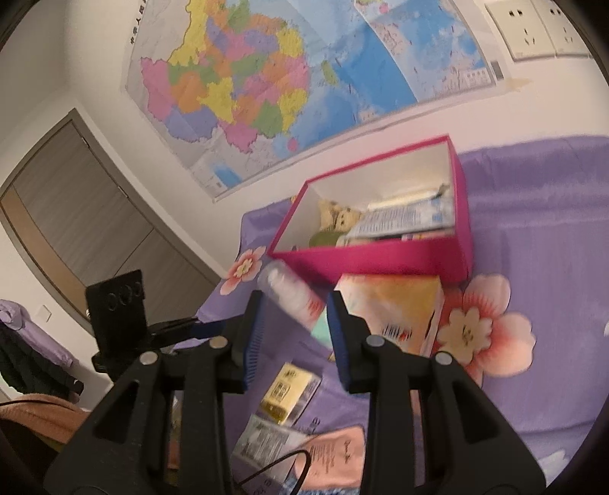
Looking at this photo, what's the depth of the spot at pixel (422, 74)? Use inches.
9.1 inches
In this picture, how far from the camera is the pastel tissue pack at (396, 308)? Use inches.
7.9 inches
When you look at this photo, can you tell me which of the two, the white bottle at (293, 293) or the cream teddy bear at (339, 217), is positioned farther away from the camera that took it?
the cream teddy bear
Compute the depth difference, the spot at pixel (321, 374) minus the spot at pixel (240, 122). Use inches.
-9.1 inches
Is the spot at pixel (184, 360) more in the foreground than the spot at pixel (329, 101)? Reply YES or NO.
YES
